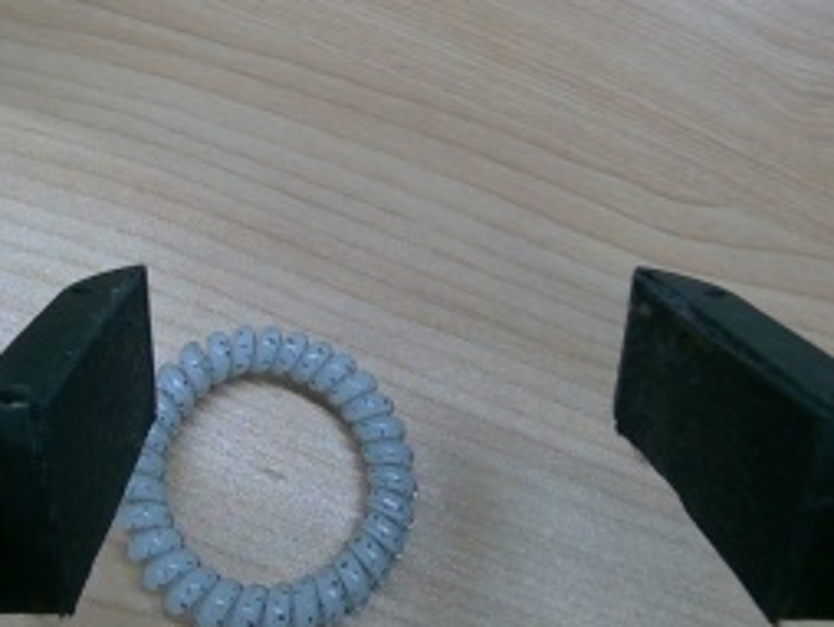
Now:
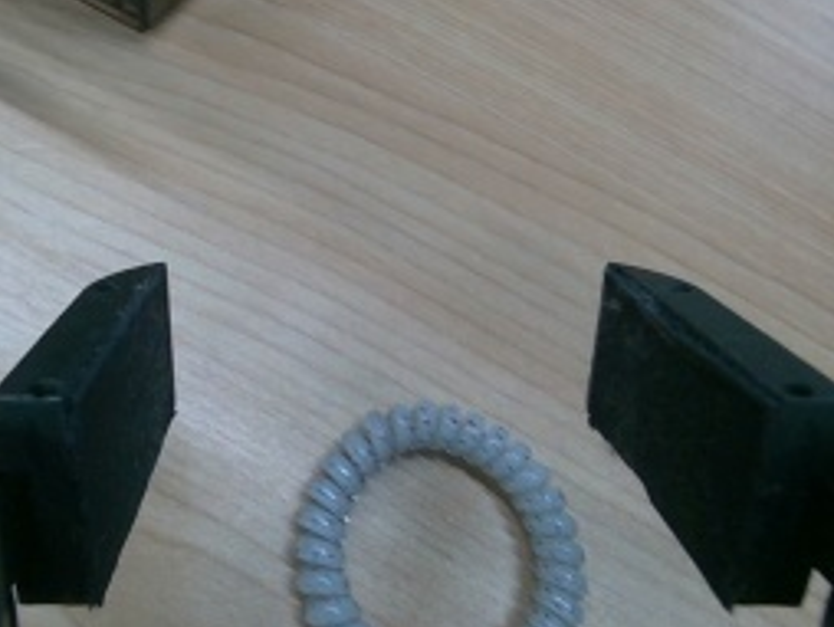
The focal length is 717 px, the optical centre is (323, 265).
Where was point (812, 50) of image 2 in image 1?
out of view
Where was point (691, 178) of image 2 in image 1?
[516, 84]
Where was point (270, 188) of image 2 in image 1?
[83, 141]
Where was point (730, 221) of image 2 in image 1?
[557, 120]
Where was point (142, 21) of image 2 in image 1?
out of view
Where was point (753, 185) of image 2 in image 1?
[578, 84]
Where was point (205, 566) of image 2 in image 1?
hidden
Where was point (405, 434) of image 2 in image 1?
[223, 360]
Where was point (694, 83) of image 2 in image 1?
out of view
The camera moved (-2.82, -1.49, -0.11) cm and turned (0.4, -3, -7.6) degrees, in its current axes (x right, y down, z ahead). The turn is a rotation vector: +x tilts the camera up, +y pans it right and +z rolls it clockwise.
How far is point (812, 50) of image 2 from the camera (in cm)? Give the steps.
Same point in image 1: out of view, so can't triangulate
Estimated depth ≈ 20.1 cm
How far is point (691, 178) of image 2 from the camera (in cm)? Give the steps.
Same point in image 1: (516, 84)
Lens distortion: small
With the camera's turn undone = (516, 84) rotated by (-0.4, 3, 7.6) degrees = (579, 116)
Shift in x = 579 - 691 = -112 px
Pixels from centre = 579 - 323 = 256 px
Depth = (focal length * move right - pixels from centre * move ahead) / shift = (717 * (-2.82) - 256 * (-0.11)) / (-112) = (-2021.94 - (-28.16)) / (-112) = -1993.78 / (-112) = 17.8 cm
